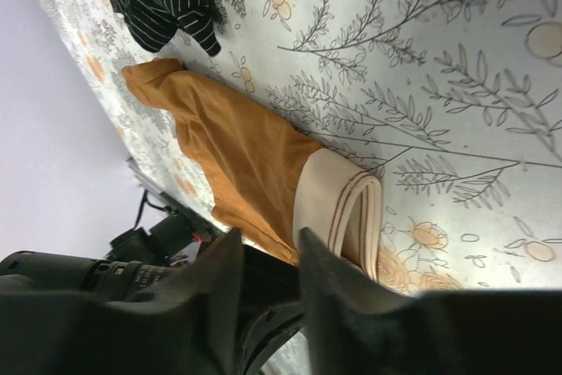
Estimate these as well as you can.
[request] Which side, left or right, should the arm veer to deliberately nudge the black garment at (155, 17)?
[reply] left
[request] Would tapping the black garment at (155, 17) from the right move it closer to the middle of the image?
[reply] no
